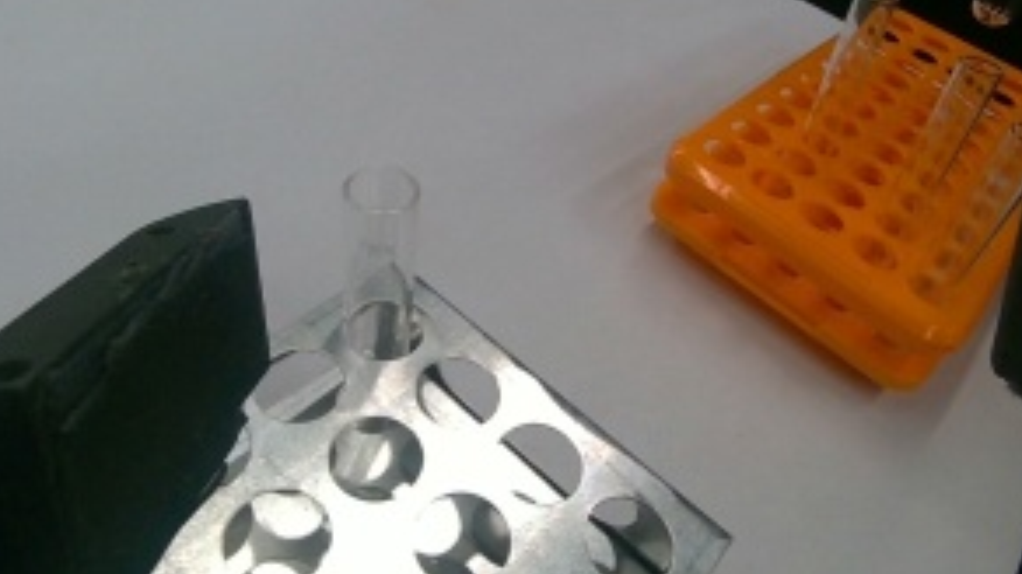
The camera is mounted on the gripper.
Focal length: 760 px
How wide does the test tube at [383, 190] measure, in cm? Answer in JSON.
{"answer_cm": 1.2}
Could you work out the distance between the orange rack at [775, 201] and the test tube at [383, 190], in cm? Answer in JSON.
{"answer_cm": 17.7}
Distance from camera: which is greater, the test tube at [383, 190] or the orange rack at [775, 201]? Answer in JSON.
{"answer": "orange rack"}
